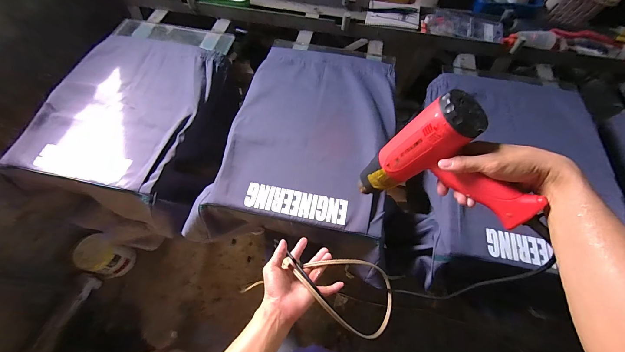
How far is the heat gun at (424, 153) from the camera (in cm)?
43.2
